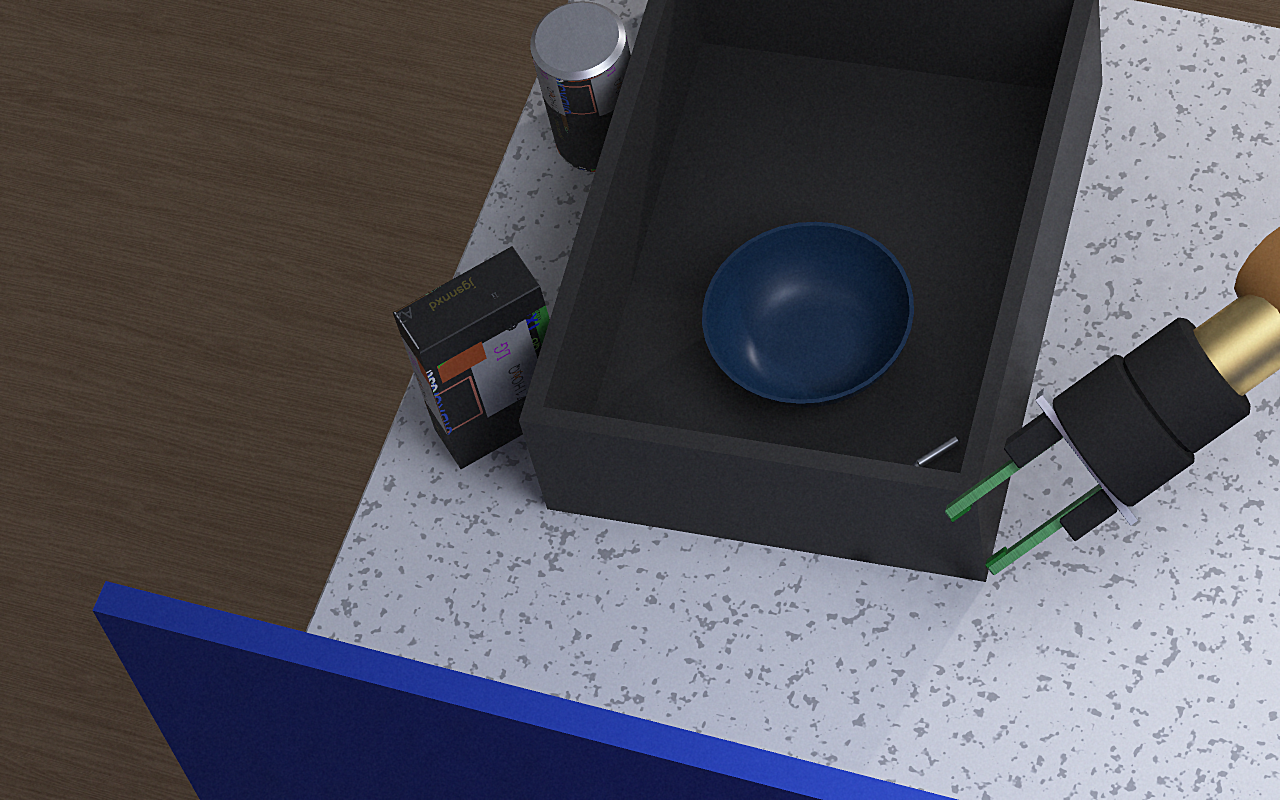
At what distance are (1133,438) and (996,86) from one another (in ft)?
1.552

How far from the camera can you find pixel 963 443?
97.74 inches

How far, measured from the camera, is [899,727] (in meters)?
2.388

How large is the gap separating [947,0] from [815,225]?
0.598ft

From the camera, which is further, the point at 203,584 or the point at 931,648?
the point at 203,584

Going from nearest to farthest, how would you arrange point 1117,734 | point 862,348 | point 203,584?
point 1117,734 < point 862,348 < point 203,584

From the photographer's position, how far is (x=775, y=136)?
8.617ft

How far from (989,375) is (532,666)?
1.171 feet

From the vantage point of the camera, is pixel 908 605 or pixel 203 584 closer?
pixel 908 605

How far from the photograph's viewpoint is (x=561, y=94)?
2.552 meters

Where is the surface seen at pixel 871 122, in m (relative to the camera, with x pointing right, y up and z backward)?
(0.163, 0.195, -2.622)

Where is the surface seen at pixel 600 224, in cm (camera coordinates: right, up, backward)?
(-2.6, 11.6, -247.3)

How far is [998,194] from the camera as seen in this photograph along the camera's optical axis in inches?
101.48

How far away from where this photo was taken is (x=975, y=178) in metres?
2.587

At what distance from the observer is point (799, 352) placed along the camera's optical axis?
253.0 cm

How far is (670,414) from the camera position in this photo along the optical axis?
252.3 centimetres

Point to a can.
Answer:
(580, 76)

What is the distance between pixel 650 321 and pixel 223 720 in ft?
1.558
